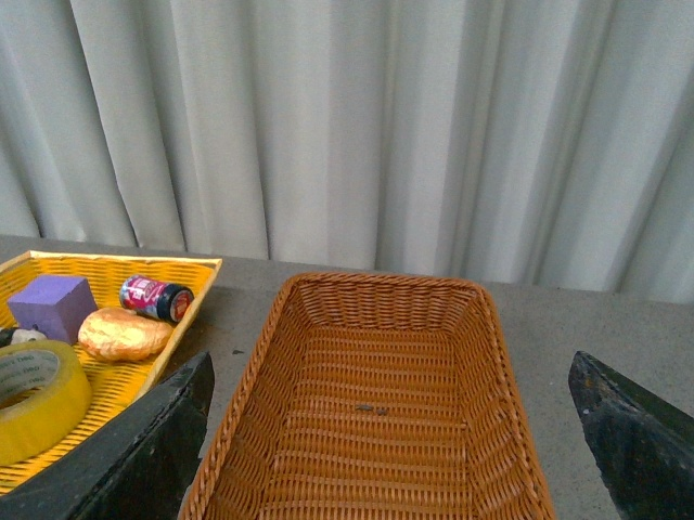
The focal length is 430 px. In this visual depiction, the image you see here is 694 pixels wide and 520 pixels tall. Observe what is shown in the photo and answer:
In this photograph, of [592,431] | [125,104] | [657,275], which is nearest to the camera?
[592,431]

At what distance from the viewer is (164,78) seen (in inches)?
23.29

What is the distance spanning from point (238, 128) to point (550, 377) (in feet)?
1.635

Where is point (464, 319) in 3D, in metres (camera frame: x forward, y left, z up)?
(0.510, -0.138, -0.063)

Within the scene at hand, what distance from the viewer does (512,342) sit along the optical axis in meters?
0.535

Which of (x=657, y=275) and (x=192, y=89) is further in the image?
(x=657, y=275)

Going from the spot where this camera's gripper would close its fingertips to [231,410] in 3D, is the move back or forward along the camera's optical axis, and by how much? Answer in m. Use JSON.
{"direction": "forward", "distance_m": 0.249}

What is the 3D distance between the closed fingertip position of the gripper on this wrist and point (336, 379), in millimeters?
373

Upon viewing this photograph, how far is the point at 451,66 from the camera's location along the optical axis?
51.8 centimetres

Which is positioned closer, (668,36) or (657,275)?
(668,36)

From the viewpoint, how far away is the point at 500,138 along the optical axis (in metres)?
0.581

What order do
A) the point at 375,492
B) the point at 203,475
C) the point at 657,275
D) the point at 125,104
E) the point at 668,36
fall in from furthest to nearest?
the point at 657,275
the point at 125,104
the point at 668,36
the point at 375,492
the point at 203,475

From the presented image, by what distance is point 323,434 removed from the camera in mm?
397

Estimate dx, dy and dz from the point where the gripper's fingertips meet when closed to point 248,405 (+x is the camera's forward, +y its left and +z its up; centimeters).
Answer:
(26.4, 9.1, -9.7)

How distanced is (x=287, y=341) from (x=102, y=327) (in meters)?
0.201

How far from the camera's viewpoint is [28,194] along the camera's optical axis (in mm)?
732

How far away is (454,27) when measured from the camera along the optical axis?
49.5 centimetres

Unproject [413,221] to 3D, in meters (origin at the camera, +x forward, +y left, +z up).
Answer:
(0.645, -0.099, 0.065)

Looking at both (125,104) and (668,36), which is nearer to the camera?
(668,36)

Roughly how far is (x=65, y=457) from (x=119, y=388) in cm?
44.5

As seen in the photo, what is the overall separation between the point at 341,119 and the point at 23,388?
46.6cm

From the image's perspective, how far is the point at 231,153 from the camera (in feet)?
1.967

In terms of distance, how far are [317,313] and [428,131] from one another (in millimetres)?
278

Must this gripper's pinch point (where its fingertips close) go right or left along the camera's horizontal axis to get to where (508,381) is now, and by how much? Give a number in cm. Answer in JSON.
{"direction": "right", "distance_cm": 13.4}

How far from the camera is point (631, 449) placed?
80 millimetres

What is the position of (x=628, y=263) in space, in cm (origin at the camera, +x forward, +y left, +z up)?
(64.6, -42.4, 0.2)
